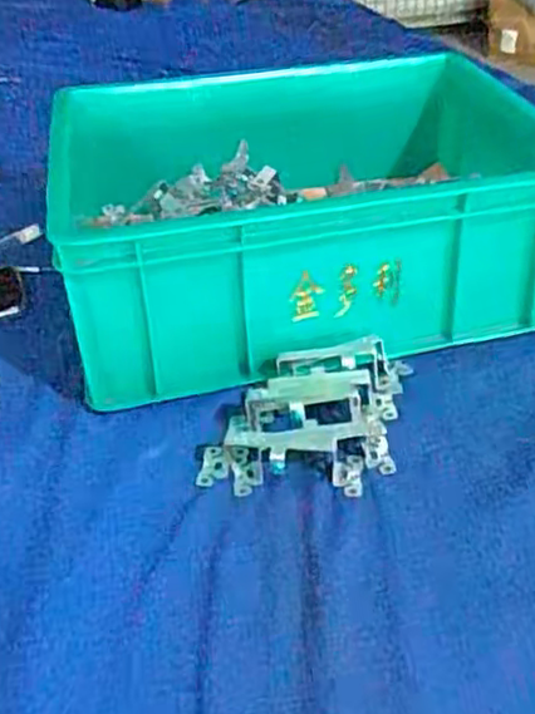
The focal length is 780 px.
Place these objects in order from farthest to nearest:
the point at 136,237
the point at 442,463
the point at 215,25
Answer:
the point at 215,25, the point at 442,463, the point at 136,237

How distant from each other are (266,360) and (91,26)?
118.9cm

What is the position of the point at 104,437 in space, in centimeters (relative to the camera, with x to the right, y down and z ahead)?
(-11.3, 5.3, 57.8)

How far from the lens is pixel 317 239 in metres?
0.532

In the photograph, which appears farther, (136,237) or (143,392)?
(143,392)

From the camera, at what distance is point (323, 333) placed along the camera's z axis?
59.0 centimetres

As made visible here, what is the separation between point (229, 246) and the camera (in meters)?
0.516

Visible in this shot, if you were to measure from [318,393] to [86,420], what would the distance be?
0.563ft

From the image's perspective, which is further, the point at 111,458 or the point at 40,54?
the point at 40,54

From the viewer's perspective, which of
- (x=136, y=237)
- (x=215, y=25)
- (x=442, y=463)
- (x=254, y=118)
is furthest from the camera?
(x=215, y=25)

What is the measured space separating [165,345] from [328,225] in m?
0.142

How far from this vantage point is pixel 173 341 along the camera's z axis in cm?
56.0

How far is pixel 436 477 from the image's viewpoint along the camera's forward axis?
532mm

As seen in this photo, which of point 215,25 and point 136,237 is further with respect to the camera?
point 215,25

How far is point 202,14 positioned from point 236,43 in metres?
0.089

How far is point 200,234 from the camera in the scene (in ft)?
1.652

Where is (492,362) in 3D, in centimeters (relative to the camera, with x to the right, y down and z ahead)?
(17.5, 0.3, 60.5)

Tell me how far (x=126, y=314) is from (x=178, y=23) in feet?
3.793

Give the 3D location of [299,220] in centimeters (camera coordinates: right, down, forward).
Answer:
(2.1, -9.1, 51.2)

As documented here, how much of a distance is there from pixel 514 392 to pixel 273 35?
1.159 metres

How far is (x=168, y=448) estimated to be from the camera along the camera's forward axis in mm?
564

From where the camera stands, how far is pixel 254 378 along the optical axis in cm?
59.6

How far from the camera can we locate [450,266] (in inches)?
22.46
